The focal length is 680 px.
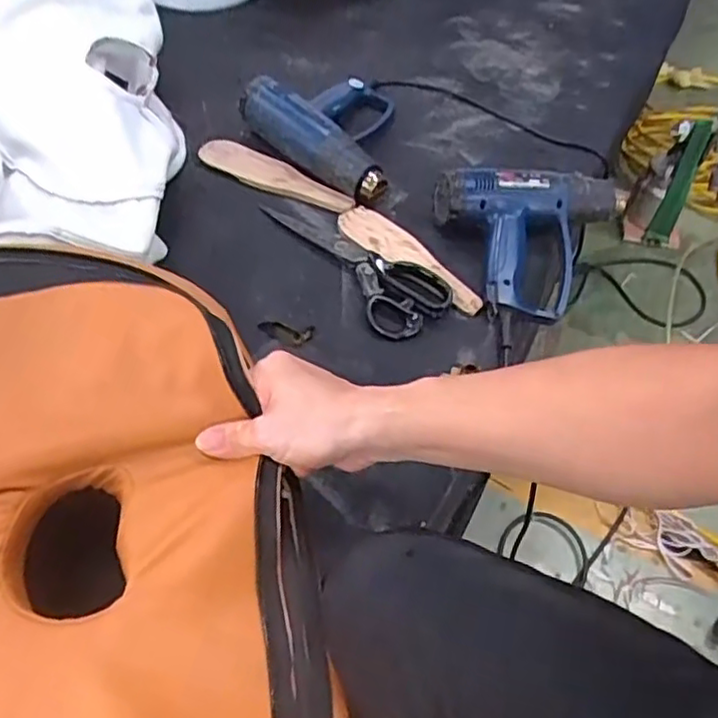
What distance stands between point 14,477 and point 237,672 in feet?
0.655

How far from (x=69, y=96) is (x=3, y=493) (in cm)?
52.7

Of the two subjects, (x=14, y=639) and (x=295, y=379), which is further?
(x=295, y=379)

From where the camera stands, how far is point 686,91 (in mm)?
1594

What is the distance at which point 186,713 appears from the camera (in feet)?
1.210

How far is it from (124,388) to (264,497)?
130mm

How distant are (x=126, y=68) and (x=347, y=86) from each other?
333mm

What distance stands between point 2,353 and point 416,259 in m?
0.455

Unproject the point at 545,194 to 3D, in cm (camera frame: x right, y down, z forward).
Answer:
(22.3, -19.7, 81.2)

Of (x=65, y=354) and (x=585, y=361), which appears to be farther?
(x=65, y=354)

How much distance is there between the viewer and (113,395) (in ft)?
1.597

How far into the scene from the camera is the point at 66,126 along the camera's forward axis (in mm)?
783

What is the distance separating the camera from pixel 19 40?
80.5 centimetres

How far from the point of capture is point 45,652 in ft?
1.263

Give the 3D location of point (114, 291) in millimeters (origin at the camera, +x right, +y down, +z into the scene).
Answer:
(-187, -52, 518)

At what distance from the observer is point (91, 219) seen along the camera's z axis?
73.1cm

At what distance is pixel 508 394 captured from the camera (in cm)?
41.6

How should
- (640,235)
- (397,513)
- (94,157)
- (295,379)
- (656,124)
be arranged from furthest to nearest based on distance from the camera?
(656,124)
(640,235)
(94,157)
(397,513)
(295,379)

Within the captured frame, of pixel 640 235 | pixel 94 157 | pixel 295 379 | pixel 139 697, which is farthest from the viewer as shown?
pixel 640 235

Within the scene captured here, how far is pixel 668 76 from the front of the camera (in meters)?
1.515

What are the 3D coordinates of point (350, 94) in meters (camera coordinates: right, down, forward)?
(-0.013, -0.409, 1.048)

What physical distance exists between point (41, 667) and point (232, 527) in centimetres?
13.2
